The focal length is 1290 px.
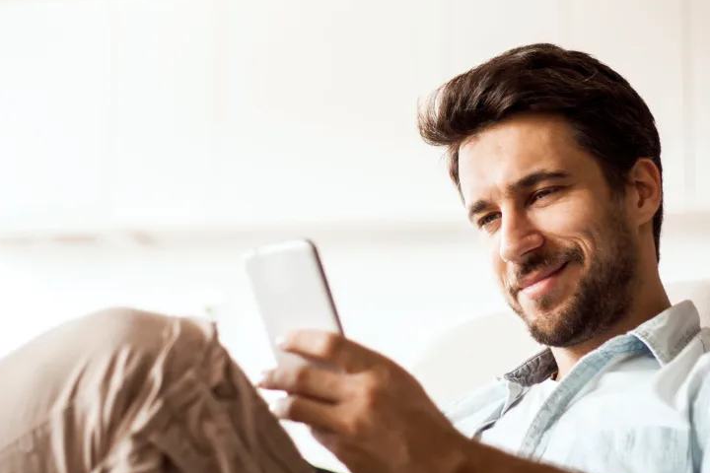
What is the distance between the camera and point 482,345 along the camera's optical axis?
2.04 meters

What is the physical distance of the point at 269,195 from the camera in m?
3.97

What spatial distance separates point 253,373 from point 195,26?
3.70ft

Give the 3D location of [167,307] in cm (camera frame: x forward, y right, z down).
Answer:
(431, -63, 24)

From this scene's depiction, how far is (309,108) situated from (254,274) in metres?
2.65

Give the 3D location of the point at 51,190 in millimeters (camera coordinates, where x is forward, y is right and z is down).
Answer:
(4084, -967, -146)

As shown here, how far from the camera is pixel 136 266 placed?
434 centimetres

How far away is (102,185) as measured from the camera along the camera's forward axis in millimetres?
4068

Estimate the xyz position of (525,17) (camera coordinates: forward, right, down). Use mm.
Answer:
(3872, 507, -655)

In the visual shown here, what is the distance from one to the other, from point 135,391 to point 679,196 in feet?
9.67

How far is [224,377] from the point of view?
40.6 inches

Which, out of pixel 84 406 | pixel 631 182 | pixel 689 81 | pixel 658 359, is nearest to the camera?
pixel 84 406

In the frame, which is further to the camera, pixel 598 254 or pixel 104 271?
pixel 104 271

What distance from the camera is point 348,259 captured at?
419 cm

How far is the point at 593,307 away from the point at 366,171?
2.23 meters

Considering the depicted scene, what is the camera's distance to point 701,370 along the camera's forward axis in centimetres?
147

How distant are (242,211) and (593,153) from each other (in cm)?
229

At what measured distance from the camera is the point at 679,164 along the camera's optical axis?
12.3ft

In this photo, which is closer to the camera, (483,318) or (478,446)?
(478,446)

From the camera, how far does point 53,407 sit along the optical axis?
3.28 ft

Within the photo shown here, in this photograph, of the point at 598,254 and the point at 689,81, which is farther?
the point at 689,81

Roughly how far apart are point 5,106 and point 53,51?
0.24 metres

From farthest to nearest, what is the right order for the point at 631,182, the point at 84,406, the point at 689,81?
the point at 689,81
the point at 631,182
the point at 84,406
